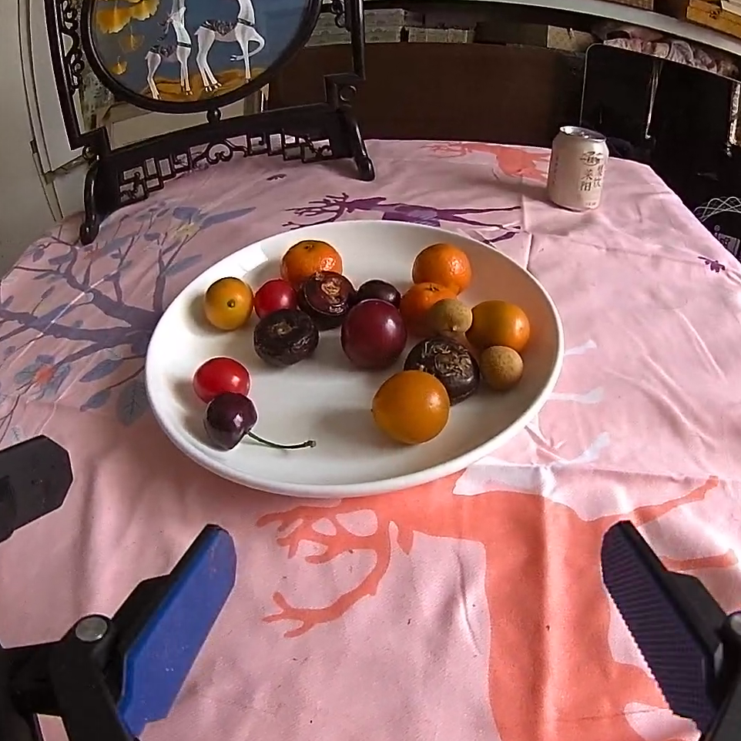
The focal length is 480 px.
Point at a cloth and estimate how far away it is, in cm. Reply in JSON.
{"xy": [421, 699], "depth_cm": 16.0}
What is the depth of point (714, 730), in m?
0.04
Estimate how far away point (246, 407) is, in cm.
23.1
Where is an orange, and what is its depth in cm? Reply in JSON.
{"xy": [413, 404], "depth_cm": 22.6}
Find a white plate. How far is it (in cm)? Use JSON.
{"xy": [319, 400], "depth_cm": 26.6}
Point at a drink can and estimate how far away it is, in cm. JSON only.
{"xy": [580, 153], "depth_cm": 43.9}
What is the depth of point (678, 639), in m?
0.07
